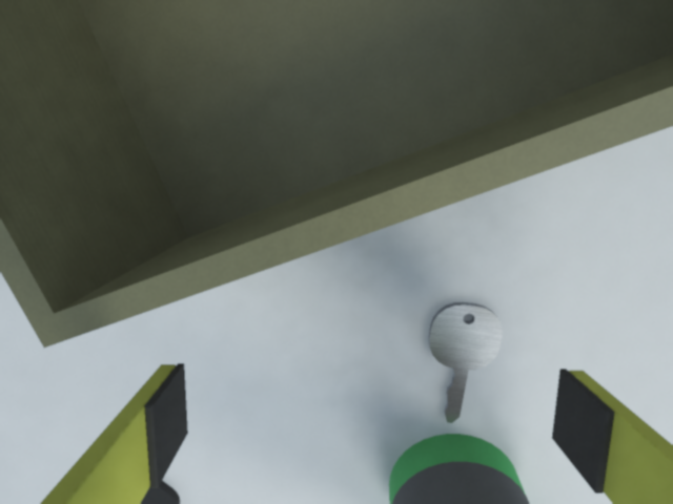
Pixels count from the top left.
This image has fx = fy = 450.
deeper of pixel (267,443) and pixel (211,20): pixel (267,443)
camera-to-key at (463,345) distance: 158 millimeters
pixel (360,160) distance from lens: 144 millimeters
